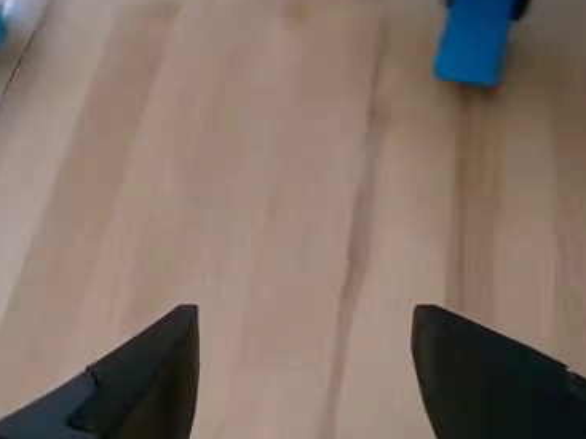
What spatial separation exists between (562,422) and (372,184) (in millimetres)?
221

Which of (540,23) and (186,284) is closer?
(186,284)

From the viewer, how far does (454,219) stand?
0.263 meters

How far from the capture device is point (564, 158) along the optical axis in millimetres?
268

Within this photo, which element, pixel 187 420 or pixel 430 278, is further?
pixel 430 278

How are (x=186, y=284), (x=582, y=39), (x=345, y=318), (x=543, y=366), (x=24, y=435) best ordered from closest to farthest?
(x=24, y=435), (x=543, y=366), (x=345, y=318), (x=186, y=284), (x=582, y=39)

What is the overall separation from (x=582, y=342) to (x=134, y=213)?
0.766ft

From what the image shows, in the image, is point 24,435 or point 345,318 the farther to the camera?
point 345,318

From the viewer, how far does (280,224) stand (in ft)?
0.910

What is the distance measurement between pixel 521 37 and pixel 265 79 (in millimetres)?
147

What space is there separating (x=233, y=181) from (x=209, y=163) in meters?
0.020

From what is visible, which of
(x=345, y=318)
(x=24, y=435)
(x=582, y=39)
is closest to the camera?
(x=24, y=435)

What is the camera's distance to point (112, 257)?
285 mm

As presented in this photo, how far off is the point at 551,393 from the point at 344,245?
19.8 centimetres

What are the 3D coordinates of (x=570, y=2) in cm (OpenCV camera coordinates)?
(15.7, -12.3, 31.0)

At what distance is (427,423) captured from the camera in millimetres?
223

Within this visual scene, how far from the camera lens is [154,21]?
1.194ft

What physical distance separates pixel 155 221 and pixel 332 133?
0.112m

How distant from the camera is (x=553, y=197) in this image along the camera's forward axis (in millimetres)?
260

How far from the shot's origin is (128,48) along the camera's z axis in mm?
356

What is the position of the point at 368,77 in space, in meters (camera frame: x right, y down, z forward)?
(0.043, -0.083, 0.311)

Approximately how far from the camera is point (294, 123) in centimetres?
30.5

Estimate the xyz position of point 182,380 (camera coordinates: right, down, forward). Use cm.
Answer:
(-1.9, 2.8, 8.8)
